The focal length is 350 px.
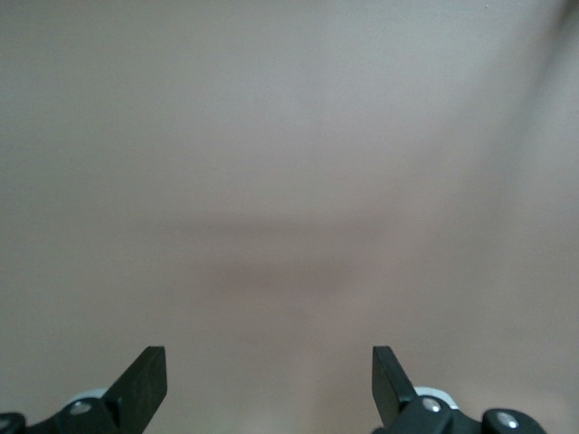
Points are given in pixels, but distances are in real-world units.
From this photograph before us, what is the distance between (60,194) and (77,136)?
104mm

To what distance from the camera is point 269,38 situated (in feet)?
1.81

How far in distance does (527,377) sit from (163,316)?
71.1cm

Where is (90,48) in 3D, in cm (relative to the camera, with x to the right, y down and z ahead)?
(-31.8, -27.3, 54.9)

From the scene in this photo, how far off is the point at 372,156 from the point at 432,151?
10.4 centimetres

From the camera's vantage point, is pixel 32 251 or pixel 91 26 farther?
pixel 32 251

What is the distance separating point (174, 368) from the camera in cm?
65.9

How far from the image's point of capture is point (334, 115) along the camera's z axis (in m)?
0.58

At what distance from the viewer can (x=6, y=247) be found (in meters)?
0.61

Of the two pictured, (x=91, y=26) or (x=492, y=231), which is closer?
(x=91, y=26)

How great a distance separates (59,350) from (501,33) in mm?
947

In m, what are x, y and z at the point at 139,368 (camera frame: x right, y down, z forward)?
(-0.056, 0.055, 0.129)

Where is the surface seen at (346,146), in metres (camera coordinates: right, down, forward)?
(0.090, -0.124, 0.588)

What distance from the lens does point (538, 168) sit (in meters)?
0.60

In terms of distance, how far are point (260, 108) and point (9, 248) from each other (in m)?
0.50

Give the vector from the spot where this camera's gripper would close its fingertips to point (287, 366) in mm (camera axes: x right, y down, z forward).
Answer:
(1, 215, 500)

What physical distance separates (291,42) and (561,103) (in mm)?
460

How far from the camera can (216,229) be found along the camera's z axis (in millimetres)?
609

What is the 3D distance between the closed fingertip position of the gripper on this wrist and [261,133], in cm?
46.6

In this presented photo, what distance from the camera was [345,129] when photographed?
1.911ft

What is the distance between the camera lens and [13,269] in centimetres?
61.5

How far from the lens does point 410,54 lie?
56.2cm

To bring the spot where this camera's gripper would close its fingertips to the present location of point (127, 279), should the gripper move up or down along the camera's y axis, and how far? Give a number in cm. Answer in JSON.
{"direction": "down", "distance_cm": 4.3}

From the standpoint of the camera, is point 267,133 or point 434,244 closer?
point 267,133

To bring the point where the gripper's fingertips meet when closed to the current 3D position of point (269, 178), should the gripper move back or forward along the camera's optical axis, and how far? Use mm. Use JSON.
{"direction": "forward", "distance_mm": 431}
